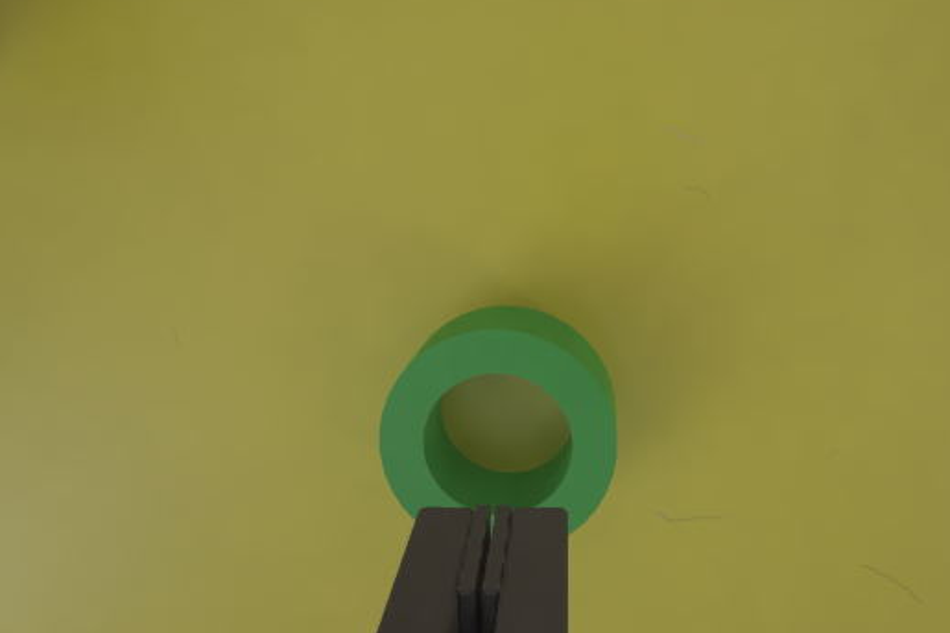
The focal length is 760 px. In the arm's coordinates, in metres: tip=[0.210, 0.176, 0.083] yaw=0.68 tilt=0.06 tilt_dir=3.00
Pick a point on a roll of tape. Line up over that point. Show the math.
Roll of tape: at (508, 349)
Where the gripper would land: (539, 373)
Gap right in the image ≈ -0.005 m
Gap up in the image ≈ 0.012 m
Image right, in the arm's axes = (cos(yaw), sin(yaw)) = (cos(0.68), sin(0.68)) = (0.778, 0.629)
Image up, in the arm's axes = (-sin(yaw), cos(yaw)) = (-0.629, 0.778)
Move = gap right × image right + gap up × image up = -0.005 × (0.778, 0.629) + 0.012 × (-0.629, 0.778) = (-0.011, 0.006) m
Target = tip + move = (0.210, 0.176) + (-0.011, 0.006) = (0.199, 0.182) m
Length of the move = √((-0.011)² + 0.006²) = 0.013 m
Lined up to begin with (within 0.02 m)? 0.013 < 0.02, so yes
